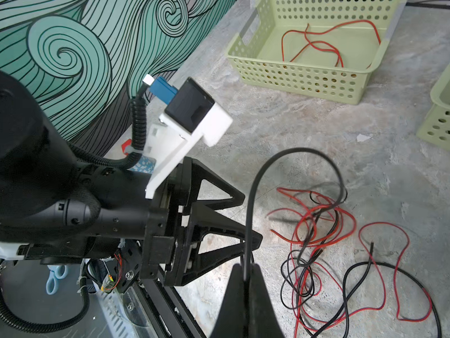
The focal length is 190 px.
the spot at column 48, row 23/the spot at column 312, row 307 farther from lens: the spot at column 48, row 23
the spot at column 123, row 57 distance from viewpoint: 573 mm
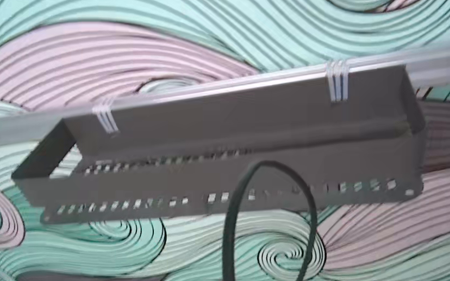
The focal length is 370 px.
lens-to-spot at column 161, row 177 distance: 334 mm
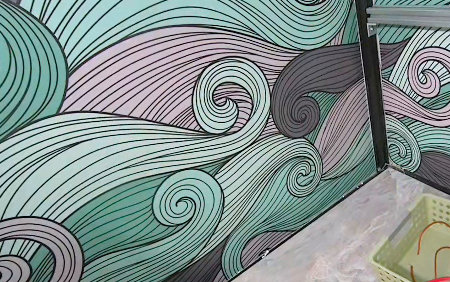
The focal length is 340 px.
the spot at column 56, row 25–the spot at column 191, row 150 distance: 271 mm
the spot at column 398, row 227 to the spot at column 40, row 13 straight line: 656 mm
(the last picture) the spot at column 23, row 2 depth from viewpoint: 575 mm
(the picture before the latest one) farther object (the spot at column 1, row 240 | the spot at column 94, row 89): the spot at column 1, row 240
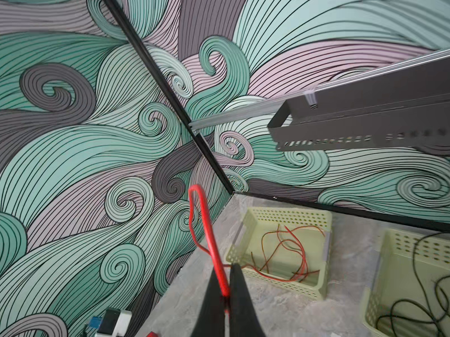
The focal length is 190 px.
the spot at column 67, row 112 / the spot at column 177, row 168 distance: 409 mm
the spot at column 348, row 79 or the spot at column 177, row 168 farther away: the spot at column 177, row 168
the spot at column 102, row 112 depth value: 642 mm
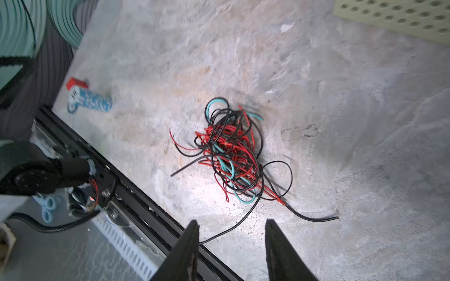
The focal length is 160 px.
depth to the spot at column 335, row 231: 228 mm
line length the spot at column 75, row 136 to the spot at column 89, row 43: 254 mm
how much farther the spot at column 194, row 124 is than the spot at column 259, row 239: 60 mm
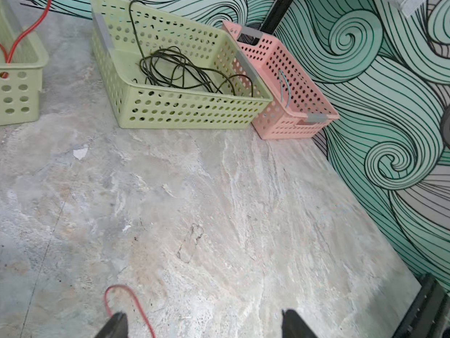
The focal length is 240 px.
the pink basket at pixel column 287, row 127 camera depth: 545 mm
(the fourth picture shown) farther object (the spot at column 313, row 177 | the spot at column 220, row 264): the spot at column 313, row 177
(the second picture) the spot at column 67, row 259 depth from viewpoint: 702 mm
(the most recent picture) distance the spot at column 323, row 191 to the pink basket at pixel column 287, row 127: 151 mm
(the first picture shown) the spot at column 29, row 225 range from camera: 152 mm
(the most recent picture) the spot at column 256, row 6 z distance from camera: 736 mm
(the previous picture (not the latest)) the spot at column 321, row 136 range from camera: 247 mm
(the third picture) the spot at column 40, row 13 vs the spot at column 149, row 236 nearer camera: the spot at column 40, row 13
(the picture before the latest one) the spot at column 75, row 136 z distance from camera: 430 mm
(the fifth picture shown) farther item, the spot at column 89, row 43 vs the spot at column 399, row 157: the spot at column 89, row 43
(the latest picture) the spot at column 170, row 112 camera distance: 376 mm
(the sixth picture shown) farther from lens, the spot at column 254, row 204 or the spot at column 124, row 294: the spot at column 254, row 204
